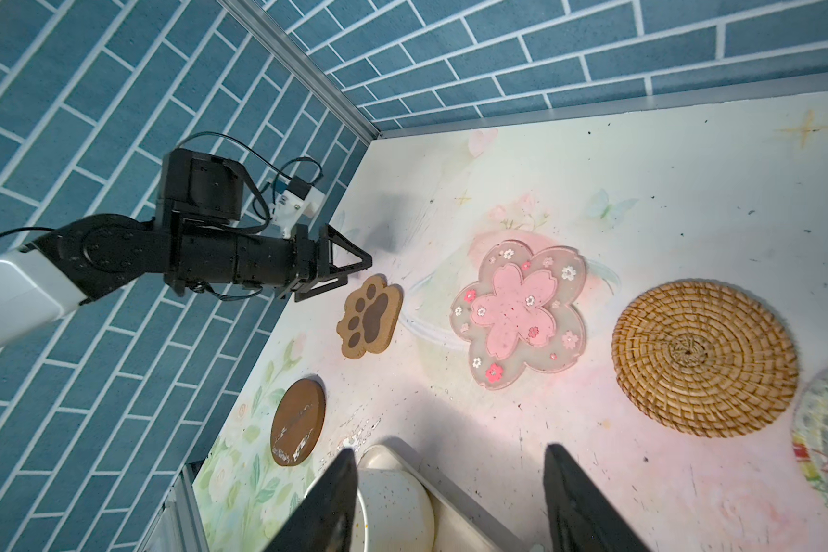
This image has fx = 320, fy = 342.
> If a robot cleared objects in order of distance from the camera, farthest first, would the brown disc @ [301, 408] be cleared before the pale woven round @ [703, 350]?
yes
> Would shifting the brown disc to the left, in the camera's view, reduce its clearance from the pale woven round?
no
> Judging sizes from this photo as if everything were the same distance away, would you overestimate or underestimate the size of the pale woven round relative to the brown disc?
overestimate
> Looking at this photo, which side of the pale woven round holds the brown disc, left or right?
left
